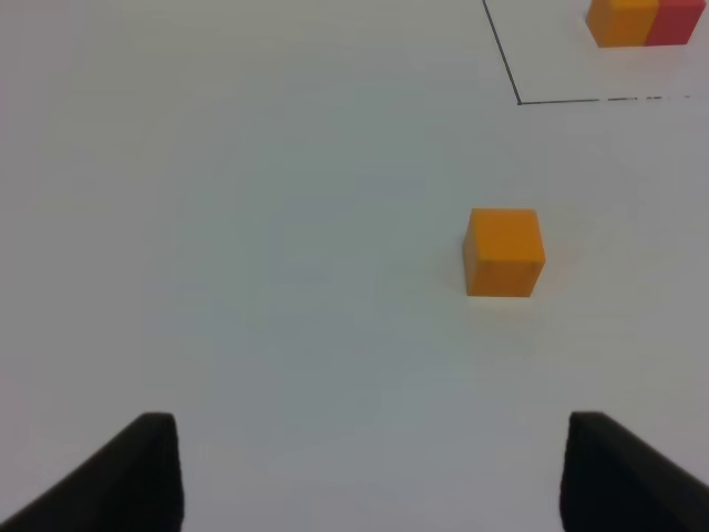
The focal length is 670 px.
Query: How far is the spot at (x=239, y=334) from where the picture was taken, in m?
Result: 0.374 m.
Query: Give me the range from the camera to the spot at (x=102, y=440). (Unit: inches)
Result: 13.0 in.
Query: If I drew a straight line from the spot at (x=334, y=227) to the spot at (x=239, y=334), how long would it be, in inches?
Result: 3.8 in.
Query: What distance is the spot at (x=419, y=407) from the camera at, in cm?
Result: 35.0 cm.
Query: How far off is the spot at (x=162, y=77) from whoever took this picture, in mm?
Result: 515 mm.
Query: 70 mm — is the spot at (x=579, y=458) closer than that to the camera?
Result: No.
